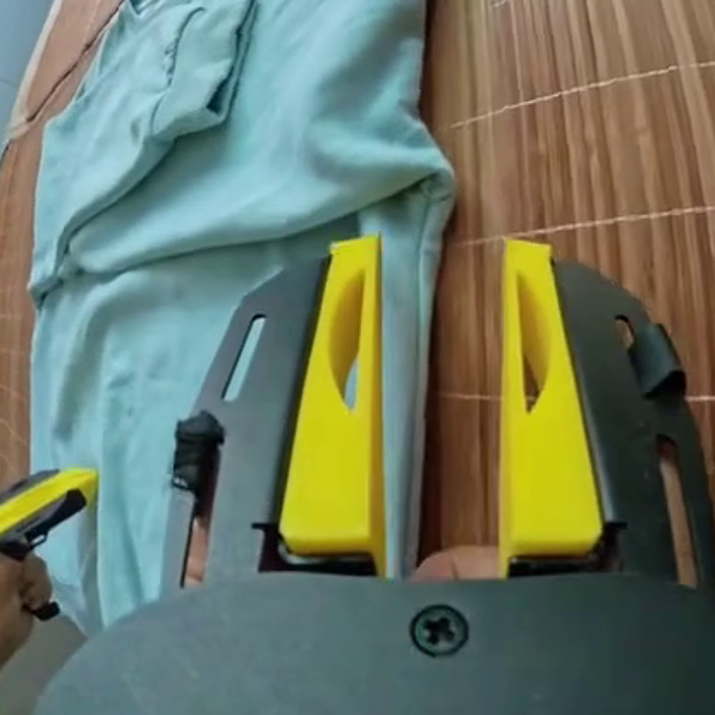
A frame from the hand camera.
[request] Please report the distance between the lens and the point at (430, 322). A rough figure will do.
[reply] Roughly 19 centimeters.
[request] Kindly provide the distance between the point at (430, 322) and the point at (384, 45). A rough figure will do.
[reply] The distance is about 12 centimeters.
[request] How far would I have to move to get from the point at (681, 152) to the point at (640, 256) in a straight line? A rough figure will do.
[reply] Close to 4 centimeters.
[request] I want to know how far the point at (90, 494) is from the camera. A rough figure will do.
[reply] The point at (90, 494) sits about 40 centimeters away.
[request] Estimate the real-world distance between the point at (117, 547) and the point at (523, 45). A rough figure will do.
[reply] I get 44 centimeters.
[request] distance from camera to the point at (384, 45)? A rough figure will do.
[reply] Approximately 18 centimeters.
